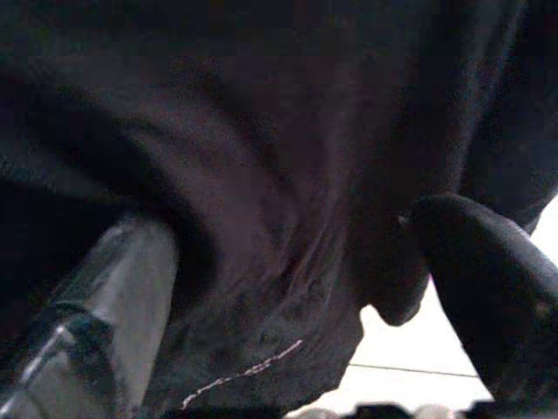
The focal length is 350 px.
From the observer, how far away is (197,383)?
0.17 metres

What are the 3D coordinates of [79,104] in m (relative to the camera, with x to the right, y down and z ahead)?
(-0.041, -0.021, 0.068)

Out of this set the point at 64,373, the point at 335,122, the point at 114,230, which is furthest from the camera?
the point at 335,122

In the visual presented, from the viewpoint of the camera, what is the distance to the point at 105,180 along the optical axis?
81 millimetres

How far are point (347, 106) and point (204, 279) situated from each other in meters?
0.06

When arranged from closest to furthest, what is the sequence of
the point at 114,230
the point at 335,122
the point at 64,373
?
the point at 64,373, the point at 114,230, the point at 335,122

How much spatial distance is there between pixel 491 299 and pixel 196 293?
0.241 ft

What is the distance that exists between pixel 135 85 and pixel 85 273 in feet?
0.13

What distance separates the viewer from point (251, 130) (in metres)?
0.10

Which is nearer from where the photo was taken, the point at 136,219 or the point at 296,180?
the point at 136,219

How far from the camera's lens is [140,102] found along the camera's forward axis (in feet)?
0.24

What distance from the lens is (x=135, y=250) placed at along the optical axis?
0.07 meters

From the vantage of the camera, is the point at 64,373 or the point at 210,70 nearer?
the point at 64,373

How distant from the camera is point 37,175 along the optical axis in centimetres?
7.4

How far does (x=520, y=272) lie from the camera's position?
6.3 cm

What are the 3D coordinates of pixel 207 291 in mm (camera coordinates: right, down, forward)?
(-22, 25, 100)

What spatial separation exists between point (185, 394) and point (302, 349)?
3.09 inches

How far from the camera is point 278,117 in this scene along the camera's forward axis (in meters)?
0.10

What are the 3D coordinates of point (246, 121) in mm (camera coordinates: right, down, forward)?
(-10, -24, 96)

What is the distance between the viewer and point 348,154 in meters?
0.11

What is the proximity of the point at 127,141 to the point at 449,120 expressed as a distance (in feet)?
0.32
